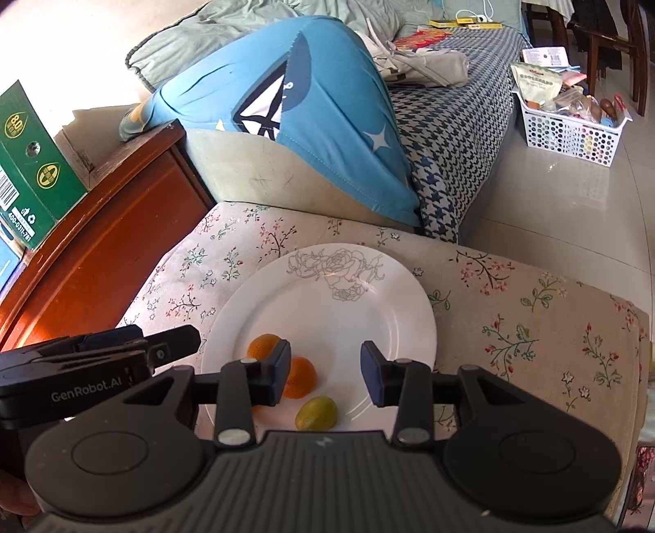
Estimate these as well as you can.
Given the small yellow-green fruit at [316, 413] and the white plate at [369, 295], the farther one from the lens is the white plate.
Given the spot at pixel [527, 78] and the spot at pixel [340, 185], the farther one from the lens is the spot at pixel [527, 78].
Given the spot at pixel [265, 397] and the spot at pixel [228, 72], the farther one from the lens is the spot at pixel [228, 72].
Given the spot at pixel [441, 313] and the spot at pixel [425, 33], the farther one from the lens is the spot at pixel [425, 33].
In this image, the depth of the spot at pixel [545, 69] is roughly 56.4 centimetres.
A string stretched from the spot at pixel [527, 78] to the white plate at [369, 295] would measure 95.1 centimetres.
